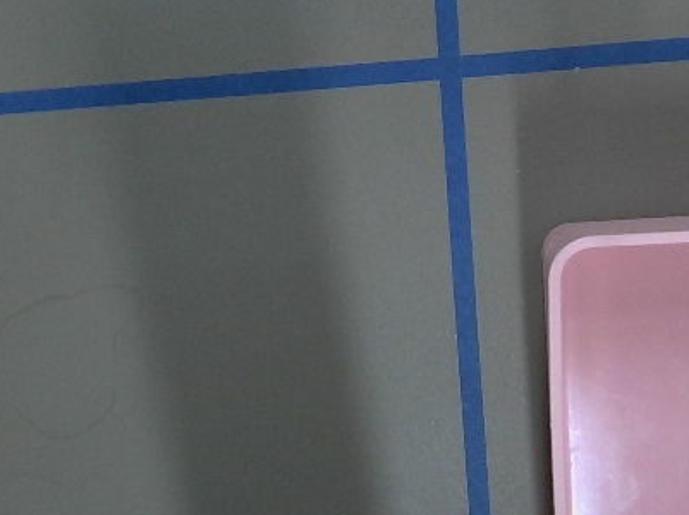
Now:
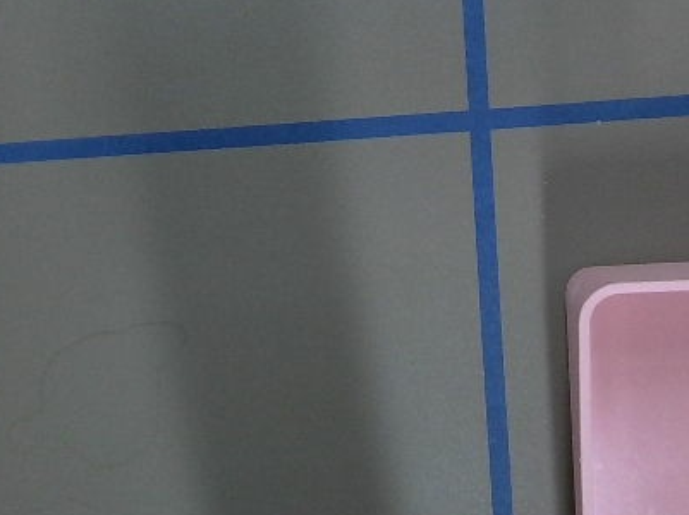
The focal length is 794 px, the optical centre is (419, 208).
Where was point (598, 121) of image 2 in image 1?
[577, 67]
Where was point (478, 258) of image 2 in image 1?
[450, 215]
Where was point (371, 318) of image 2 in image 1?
[338, 279]
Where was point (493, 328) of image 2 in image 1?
[467, 289]
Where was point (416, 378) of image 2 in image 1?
[386, 342]
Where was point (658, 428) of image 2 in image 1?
[641, 392]
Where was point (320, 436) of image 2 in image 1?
[286, 404]
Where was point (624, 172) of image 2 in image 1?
[604, 122]
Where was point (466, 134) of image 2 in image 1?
[436, 83]
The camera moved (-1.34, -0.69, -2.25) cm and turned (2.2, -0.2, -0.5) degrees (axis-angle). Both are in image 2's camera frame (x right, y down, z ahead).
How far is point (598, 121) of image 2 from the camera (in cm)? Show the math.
Same point in image 1: (577, 67)
Lens distortion: small
Without the rotation = (577, 67) rotated by (-2.2, 0.2, 0.5) degrees = (580, 100)
Disparity in y = 100 - 121 = -21 px
Pixels from centre = 100 - 208 = -108 px
Depth = (focal length * move down - pixels from centre * move ahead) / disparity = (794 * (-0.69) - (-108) * (-2.25)) / (-21) = (-547.86 - 243) / (-21) = -790.86 / (-21) = 37.7 cm
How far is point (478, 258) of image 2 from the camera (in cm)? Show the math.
Same point in image 1: (450, 215)
Lens distortion: small
Without the rotation = (450, 215) rotated by (-2.2, 0.2, 0.5) degrees = (453, 246)
Disparity in x = 453 - 478 = -25 px
Pixels from centre = 453 - 419 = 34 px
Depth = (focal length * move right - pixels from centre * move ahead) / disparity = (794 * (-1.34) - 34 * (-2.25)) / (-25) = (-1063.96 - (-76.5)) / (-25) = -987.46 / (-25) = 39.5 cm
